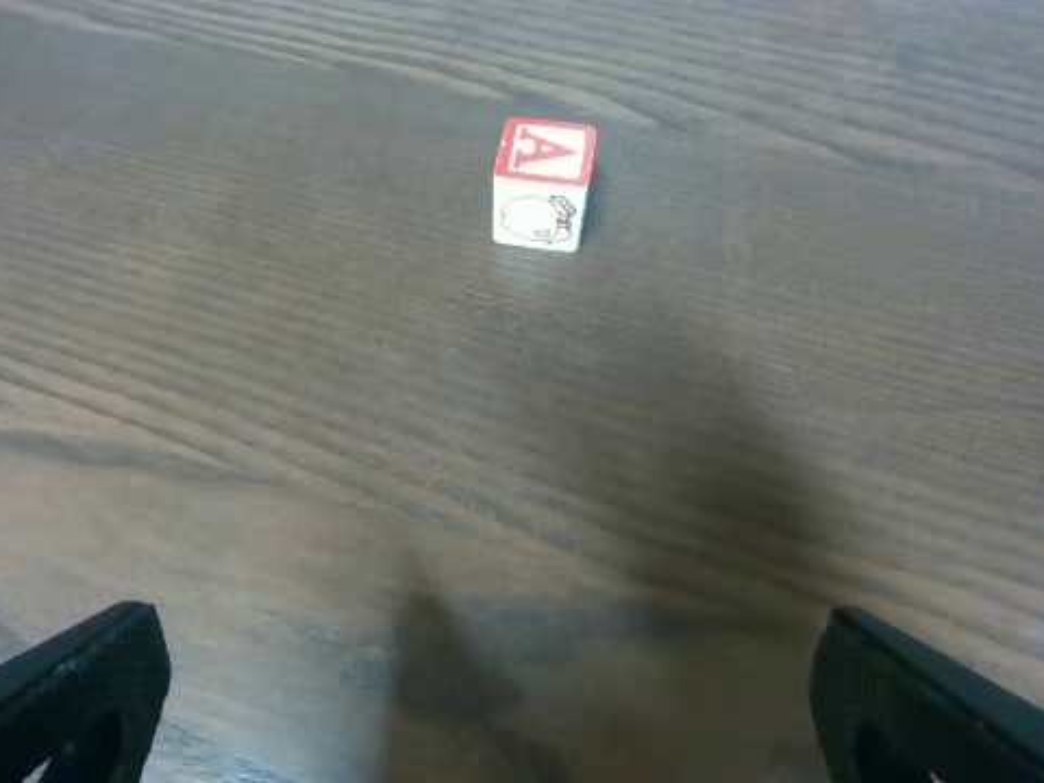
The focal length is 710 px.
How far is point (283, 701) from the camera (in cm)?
17.4
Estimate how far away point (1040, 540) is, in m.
0.191
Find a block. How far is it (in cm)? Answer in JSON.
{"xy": [544, 170], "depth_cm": 22.4}
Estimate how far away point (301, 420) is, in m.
0.214
